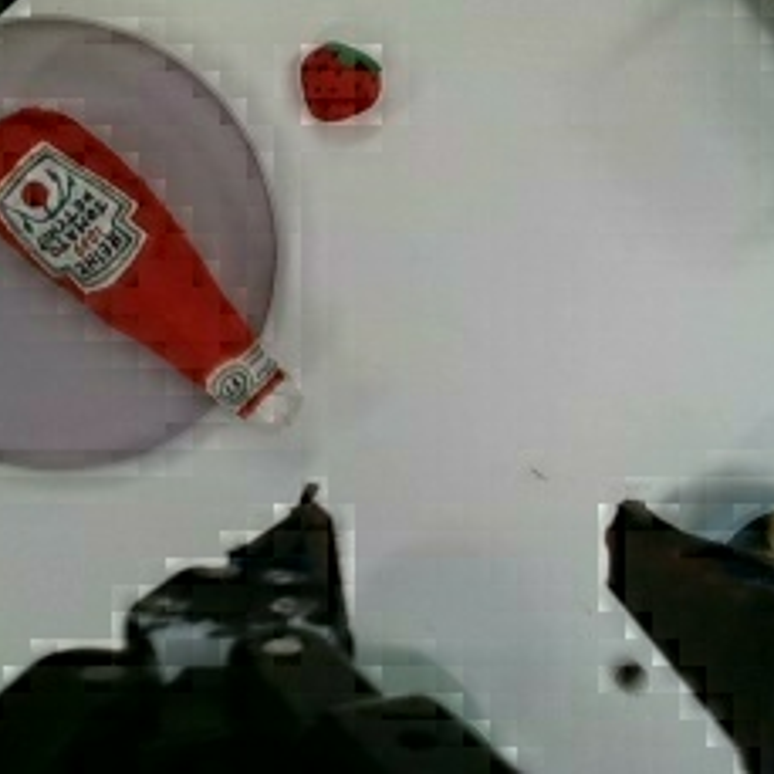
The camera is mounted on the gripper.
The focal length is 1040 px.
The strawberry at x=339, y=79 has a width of 4 cm.
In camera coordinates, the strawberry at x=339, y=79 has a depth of 57 cm.
